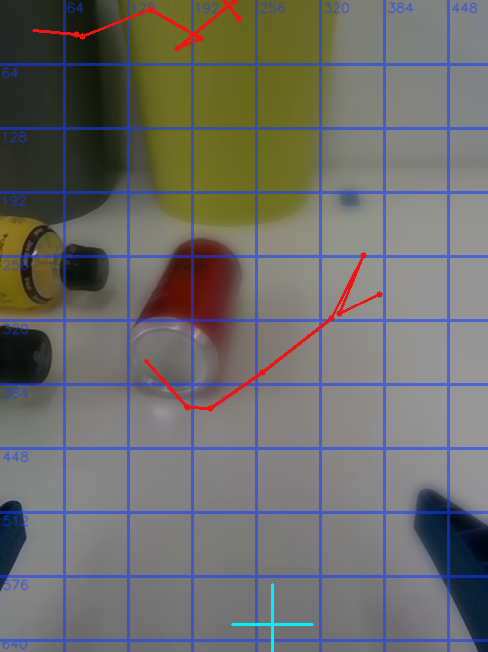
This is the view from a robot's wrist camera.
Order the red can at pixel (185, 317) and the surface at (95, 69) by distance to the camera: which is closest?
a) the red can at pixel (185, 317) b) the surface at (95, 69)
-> a
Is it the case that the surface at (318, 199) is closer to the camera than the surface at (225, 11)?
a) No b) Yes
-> a
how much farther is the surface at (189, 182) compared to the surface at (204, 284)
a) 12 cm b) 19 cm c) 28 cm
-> b
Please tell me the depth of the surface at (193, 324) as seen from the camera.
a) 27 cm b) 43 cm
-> a
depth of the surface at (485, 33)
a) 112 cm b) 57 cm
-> b
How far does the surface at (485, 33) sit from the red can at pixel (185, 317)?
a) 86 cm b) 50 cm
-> b
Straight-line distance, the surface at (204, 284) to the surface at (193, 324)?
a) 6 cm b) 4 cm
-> b
